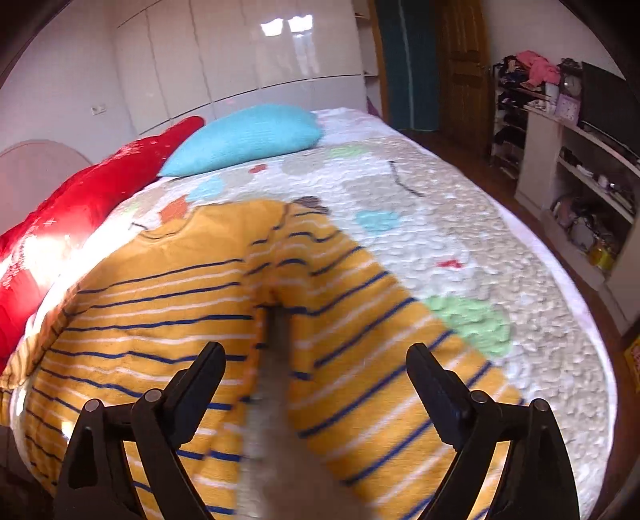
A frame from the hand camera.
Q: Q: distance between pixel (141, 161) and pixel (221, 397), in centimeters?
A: roughly 88.0 centimeters
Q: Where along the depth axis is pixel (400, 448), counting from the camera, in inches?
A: roughly 4.7 inches
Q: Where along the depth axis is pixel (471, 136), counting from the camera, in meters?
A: roughly 1.859 meters
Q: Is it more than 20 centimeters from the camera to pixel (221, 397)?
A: no
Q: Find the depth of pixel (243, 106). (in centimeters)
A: roughly 162.2 centimeters
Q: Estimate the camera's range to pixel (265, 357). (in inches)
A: roughly 7.2 inches
